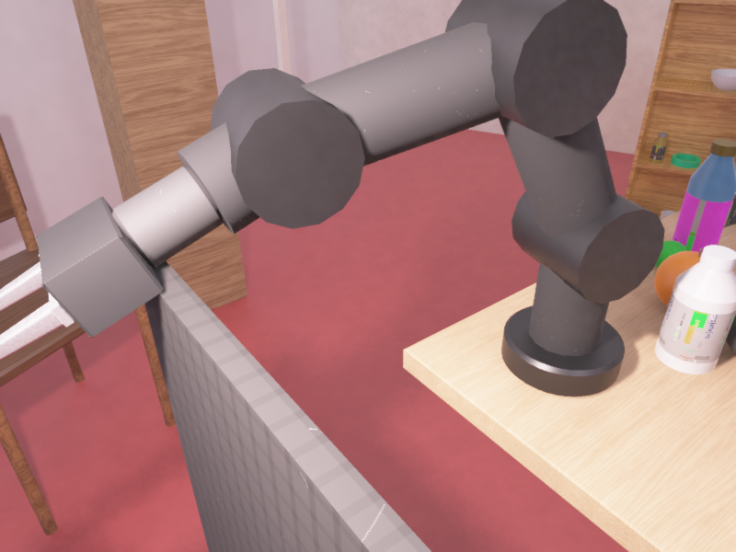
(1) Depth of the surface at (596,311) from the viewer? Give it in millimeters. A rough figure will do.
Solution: 575
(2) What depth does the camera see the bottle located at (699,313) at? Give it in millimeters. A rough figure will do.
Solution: 590
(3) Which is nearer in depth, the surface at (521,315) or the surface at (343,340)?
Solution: surface at (521,315)
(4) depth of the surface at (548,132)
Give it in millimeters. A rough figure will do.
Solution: 427
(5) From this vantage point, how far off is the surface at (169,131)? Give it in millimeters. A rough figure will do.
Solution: 1754
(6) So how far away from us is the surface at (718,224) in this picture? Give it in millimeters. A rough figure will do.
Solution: 768
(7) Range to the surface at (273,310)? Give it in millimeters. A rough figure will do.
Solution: 2110
